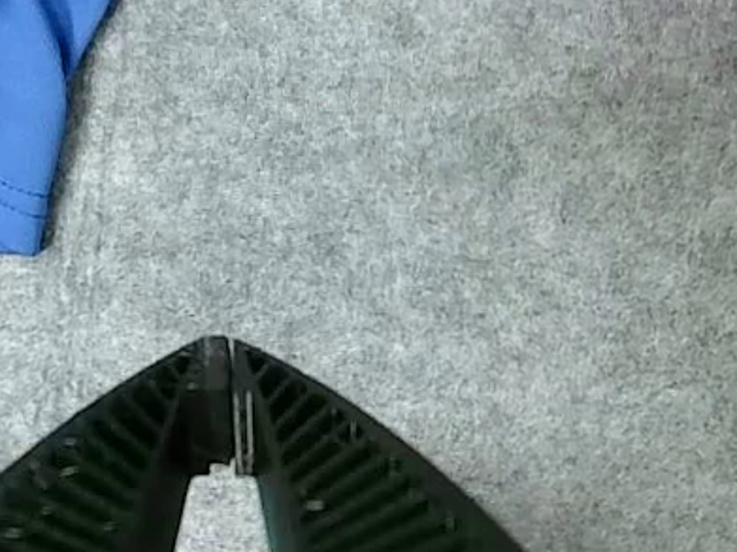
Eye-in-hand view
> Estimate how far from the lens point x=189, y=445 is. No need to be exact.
12 cm.
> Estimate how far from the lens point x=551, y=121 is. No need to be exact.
26 cm.
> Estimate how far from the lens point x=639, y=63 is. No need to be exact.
26 cm.
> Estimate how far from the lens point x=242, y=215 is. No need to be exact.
26 cm.
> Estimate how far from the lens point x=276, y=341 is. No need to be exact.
26 cm.
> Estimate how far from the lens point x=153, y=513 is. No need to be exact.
10 cm.
